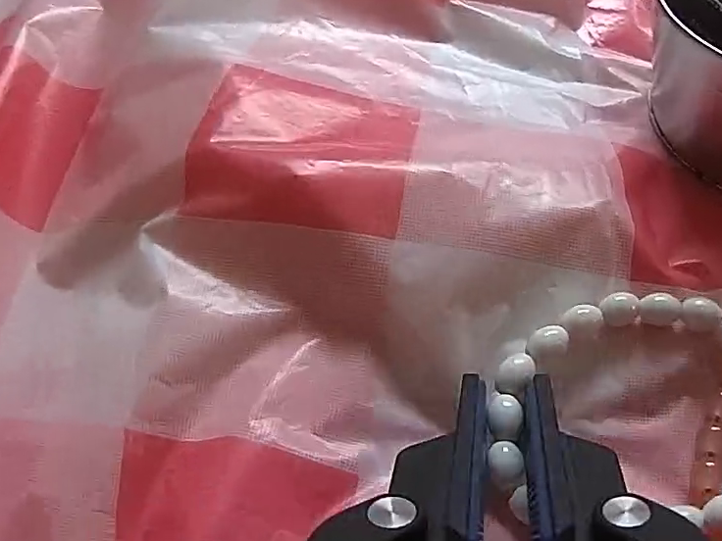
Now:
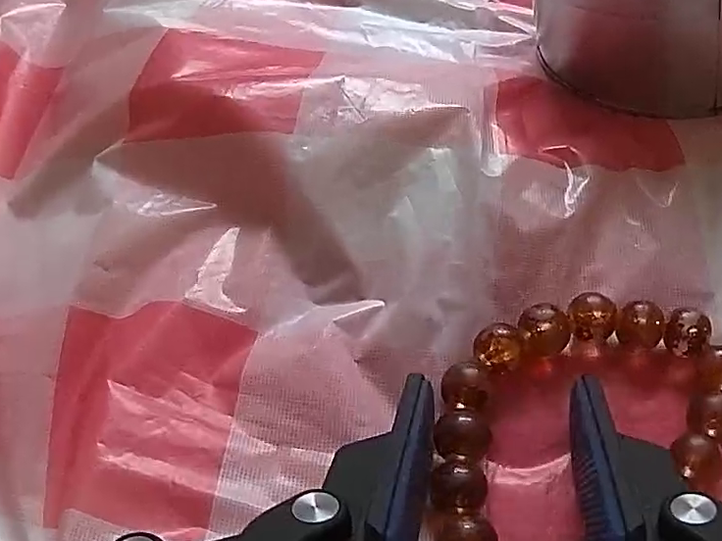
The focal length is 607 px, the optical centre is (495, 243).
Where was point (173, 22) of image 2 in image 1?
[234, 53]
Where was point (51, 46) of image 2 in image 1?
[85, 62]
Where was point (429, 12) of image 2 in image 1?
[530, 57]
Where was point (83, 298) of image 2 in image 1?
[141, 418]
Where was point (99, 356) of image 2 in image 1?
[164, 489]
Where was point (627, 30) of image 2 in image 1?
out of view
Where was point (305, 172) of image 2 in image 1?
[409, 282]
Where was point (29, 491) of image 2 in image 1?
out of view
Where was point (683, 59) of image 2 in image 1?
out of view
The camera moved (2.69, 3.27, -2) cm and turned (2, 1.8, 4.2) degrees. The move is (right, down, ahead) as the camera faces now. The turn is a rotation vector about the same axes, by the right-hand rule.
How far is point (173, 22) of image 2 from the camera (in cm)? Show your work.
Same point in image 1: (234, 53)
Lens distortion: too large to triangulate
Depth ≈ 18.1 cm
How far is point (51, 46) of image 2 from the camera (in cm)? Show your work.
Same point in image 1: (85, 62)
Lens distortion: too large to triangulate
Depth ≈ 18.5 cm
